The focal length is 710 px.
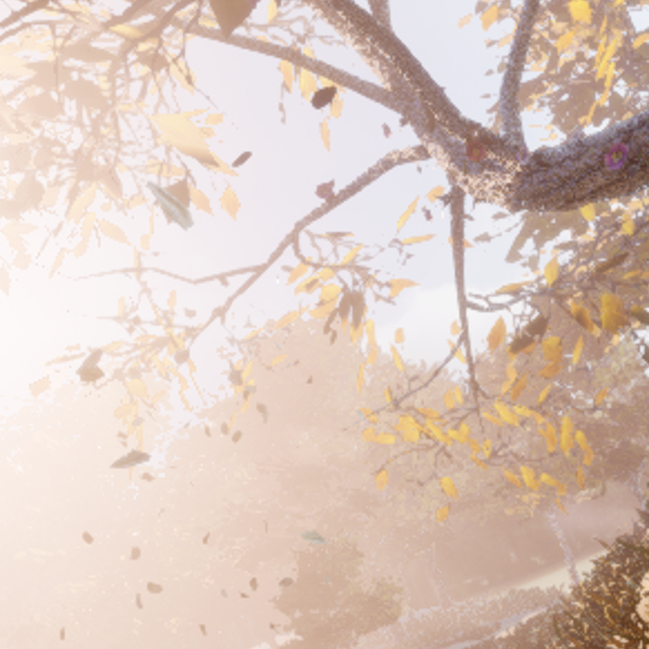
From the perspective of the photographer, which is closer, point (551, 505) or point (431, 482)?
point (431, 482)

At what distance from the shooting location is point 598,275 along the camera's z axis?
18.2 m

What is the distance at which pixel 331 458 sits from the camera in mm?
48079

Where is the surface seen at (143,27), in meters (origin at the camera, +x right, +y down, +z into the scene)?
(-3.00, -5.01, 14.88)

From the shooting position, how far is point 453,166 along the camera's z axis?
501 inches

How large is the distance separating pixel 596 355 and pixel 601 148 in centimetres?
3166

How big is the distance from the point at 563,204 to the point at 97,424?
6683 cm

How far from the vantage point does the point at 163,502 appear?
219ft

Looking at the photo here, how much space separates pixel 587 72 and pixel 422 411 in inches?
1105

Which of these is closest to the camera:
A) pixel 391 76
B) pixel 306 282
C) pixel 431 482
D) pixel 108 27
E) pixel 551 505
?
pixel 108 27

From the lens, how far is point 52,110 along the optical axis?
59.0ft

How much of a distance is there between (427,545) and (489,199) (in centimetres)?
6771

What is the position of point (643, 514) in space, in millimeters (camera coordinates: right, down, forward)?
(8619, 5048, 17623)

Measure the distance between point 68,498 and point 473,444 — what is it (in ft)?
196

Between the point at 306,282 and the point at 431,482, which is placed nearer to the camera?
the point at 306,282

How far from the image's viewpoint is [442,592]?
242 ft

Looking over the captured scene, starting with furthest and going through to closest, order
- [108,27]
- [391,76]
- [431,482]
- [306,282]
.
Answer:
1. [431,482]
2. [306,282]
3. [391,76]
4. [108,27]

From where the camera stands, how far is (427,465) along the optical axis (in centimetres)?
5320

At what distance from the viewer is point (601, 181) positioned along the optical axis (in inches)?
395

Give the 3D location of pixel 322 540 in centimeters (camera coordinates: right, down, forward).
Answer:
(-1, 170, 543)

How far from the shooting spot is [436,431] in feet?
62.3

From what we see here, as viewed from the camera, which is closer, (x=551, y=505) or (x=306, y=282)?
(x=306, y=282)

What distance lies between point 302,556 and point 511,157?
1295 inches
